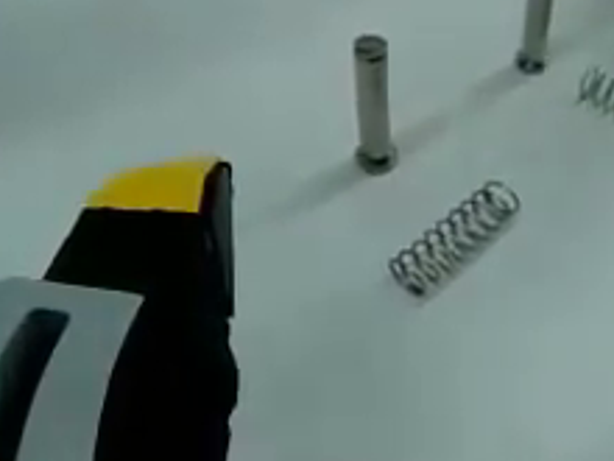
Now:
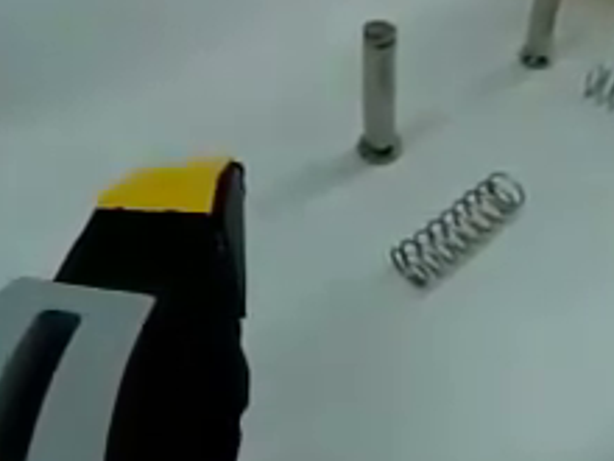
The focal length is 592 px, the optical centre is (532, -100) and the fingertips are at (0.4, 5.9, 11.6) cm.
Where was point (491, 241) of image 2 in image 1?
[488, 249]
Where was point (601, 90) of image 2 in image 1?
[596, 94]
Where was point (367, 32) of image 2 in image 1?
[358, 46]
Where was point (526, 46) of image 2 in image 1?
[521, 51]
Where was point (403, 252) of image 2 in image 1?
[401, 263]
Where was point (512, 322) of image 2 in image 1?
[507, 328]
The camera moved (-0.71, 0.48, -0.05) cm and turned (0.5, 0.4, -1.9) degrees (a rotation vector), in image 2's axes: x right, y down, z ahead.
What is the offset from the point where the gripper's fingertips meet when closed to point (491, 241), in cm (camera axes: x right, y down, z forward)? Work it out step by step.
Same point in image 1: (488, 249)
Lens distortion: too large to triangulate
Depth: about 18.1 cm
Right of the camera: about -1.4 cm
Down from the camera: about 11.8 cm
Offset = (right, down, depth) - fingertips = (-1.4, 11.8, 18.1) - (0.4, 5.9, 11.6) = (-1.8, 5.9, 6.5) cm
Between the fingers? no
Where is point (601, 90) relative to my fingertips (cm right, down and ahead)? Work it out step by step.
Same point in image 1: (596, 94)
Lens distortion: small
With the camera's turn undone = (596, 94) rotated by (-0.5, -0.4, 1.9) degrees = (585, 102)
Shift in x = 585 - 601 = -16 px
Pixels from centre = 585 - 532 = 53 px
Depth = (focal length * move right - pixels from centre * move ahead) / shift = (592 * (-0.71) - 53 * (-0.05)) / (-16) = (-420.32 - (-2.65)) / (-16) = -417.67 / (-16) = 26.1 cm
Right of the camera: about 3.2 cm
Down from the camera: about 8.7 cm
Offset = (right, down, depth) - fingertips = (3.2, 8.7, 26.1) - (0.4, 5.9, 11.6) = (2.8, 2.8, 14.5) cm
Between the fingers? no
